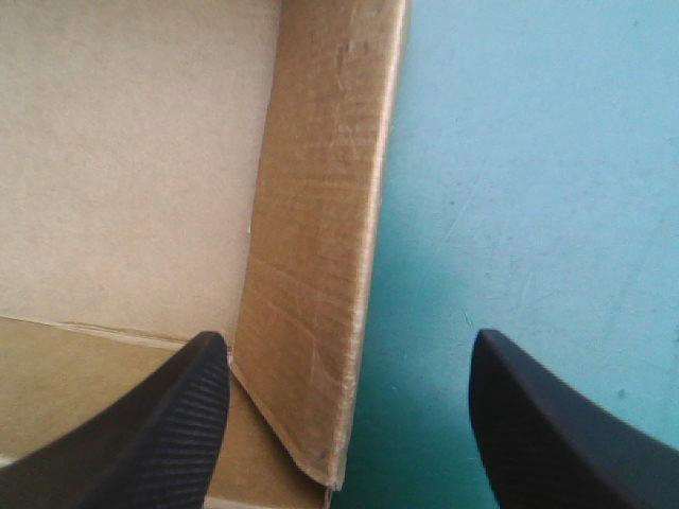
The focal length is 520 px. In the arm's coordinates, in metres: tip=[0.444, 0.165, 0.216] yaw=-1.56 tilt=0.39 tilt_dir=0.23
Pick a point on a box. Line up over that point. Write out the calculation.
Box: at (192, 147)
Going straight down, the gripper lands at: (346, 358)
Gap right in the picture ≈ -0.082 m
Gap up in the picture ≈ 0.071 m
Picture right, in the arm's axes = (cos(yaw), sin(yaw)) = (cos(-1.56), sin(-1.56)) = (0.011, -1.000)
Picture up, in the arm's axes = (-sin(yaw), cos(yaw)) = (1.000, 0.011)
Move = gap right × picture right + gap up × picture up = -0.082 × (0.011, -1.000) + 0.071 × (1.000, 0.011) = (0.070, 0.083) m
New position = tip + move = (0.444, 0.165) + (0.070, 0.083) = (0.514, 0.248) m
Distance to move = √(0.070² + 0.083²) = 0.109 m
Lined up already (within 0.02 m)? 0.109 ≥ 0.02, so no
